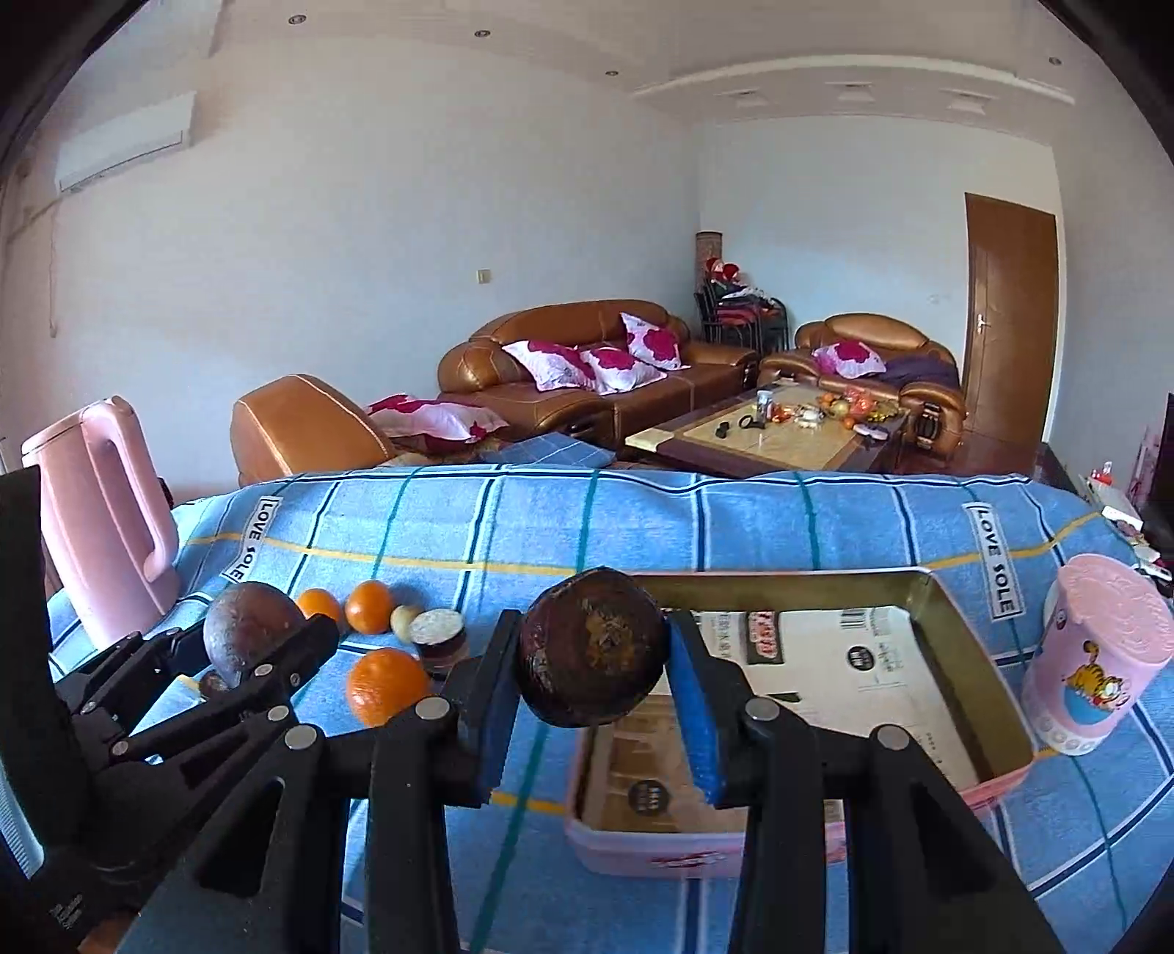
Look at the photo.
Query: the dark brown fruit how wide
Result: 40 mm.
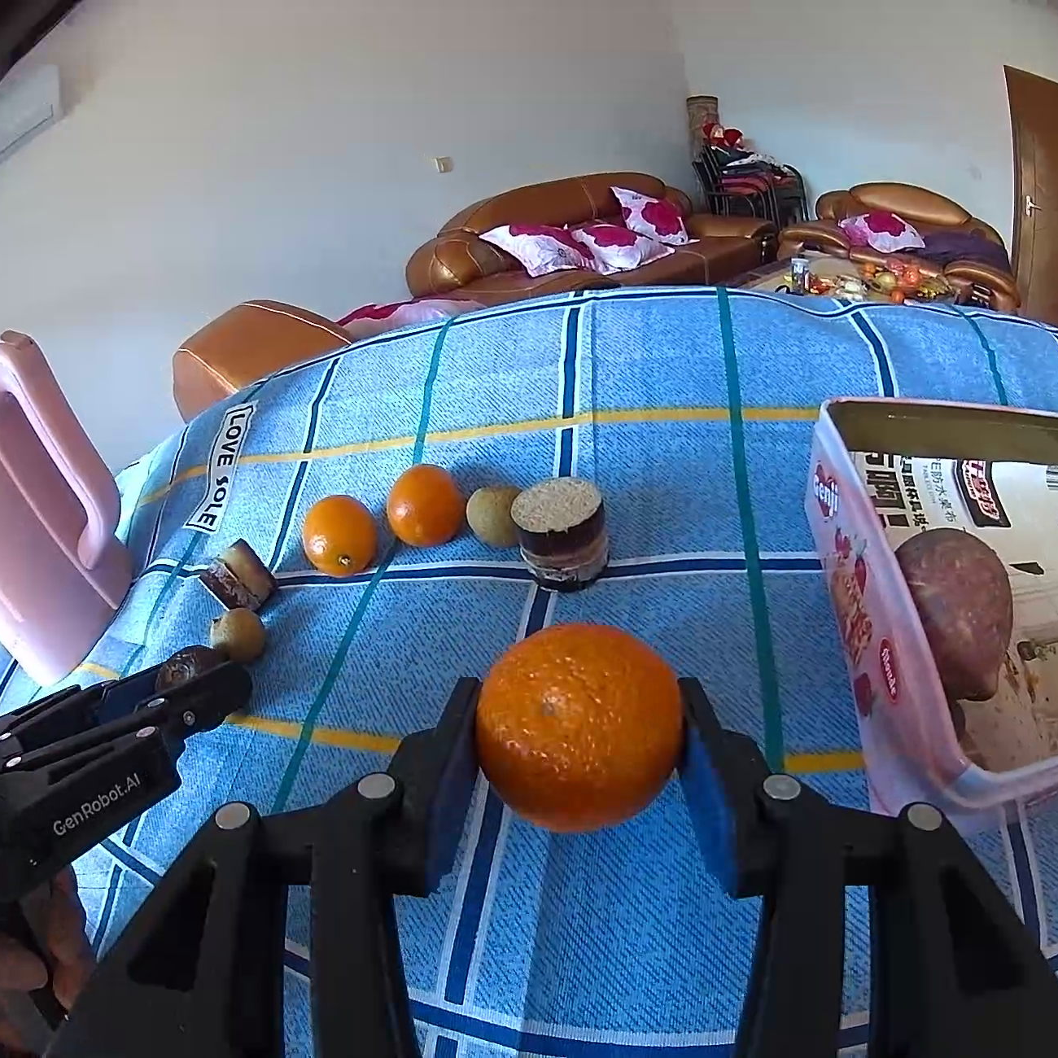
Query: the large orange how wide
Result: 43 mm.
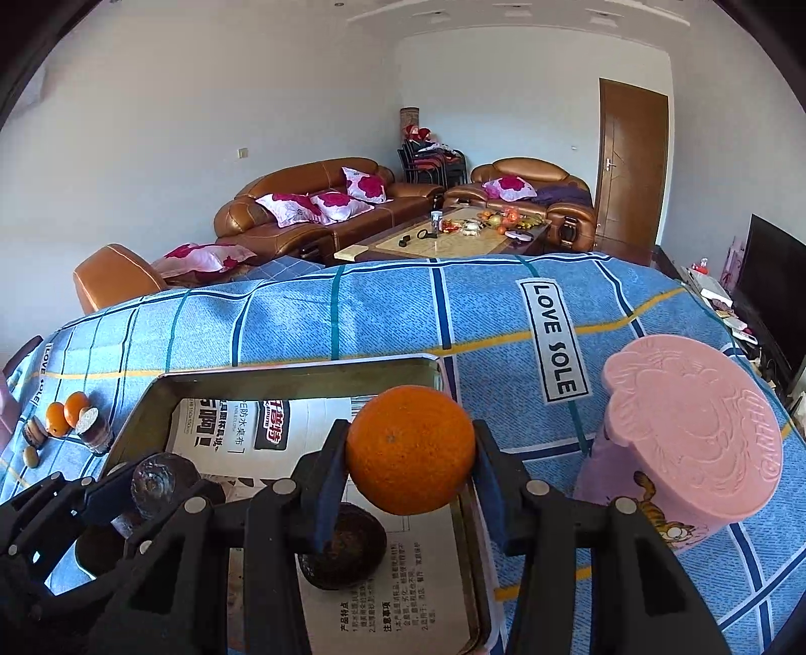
Query: the orange how wide
Result: 43 mm.
